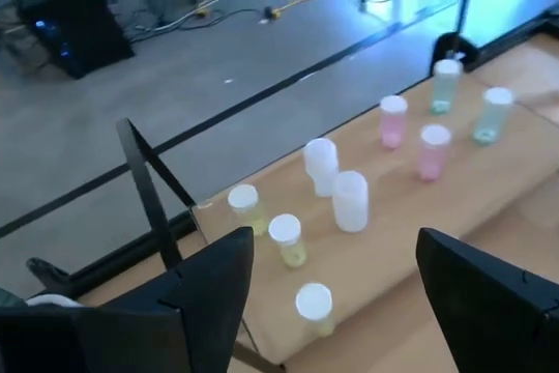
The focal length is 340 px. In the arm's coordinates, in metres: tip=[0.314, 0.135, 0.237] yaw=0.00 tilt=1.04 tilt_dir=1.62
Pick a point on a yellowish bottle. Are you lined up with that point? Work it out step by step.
Yellowish bottle: pixel (242, 197)
Spot straight below the gripper: below the picture
Error right in the picture: about -0.080 m
Error up in the picture: about 0.137 m
Picture right, in the arm's axes = (cos(yaw), sin(yaw)) = (cos(0.00), sin(0.00)) = (1.000, 0.000)
Picture up, in the arm's axes = (-sin(yaw), cos(yaw)) = (0.000, 1.000)
Move = error right * picture right + error up * picture up = -0.080 * (1.000, 0.000) + 0.137 * (0.000, 1.000) = (-0.080, 0.137) m
New position = tip + move = (0.314, 0.135) + (-0.080, 0.137) = (0.234, 0.272) m
Distance to move = sqrt((-0.080)^2 + 0.137^2) = 0.159 m
Lined up (within 0.02 m)? 0.159 >= 0.02, so no
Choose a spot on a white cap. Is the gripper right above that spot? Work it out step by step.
White cap: pixel (314, 302)
Spot straight below the gripper: below the picture
Error right in the picture: about -0.016 m
Error up in the picture: about 0.036 m
Picture right, in the arm's axes = (cos(yaw), sin(yaw)) = (cos(0.00), sin(0.00)) = (1.000, 0.000)
Picture up, in the arm's axes = (-sin(yaw), cos(yaw)) = (0.000, 1.000)
Move = error right * picture right + error up * picture up = -0.016 * (1.000, 0.000) + 0.036 * (0.000, 1.000) = (-0.016, 0.036) m
New position = tip + move = (0.314, 0.135) + (-0.016, 0.036) = (0.298, 0.171) m
Distance to move = sqrt((-0.016)^2 + 0.036^2) = 0.039 m
Lined up (within 0.02 m)? 0.039 >= 0.02, so no
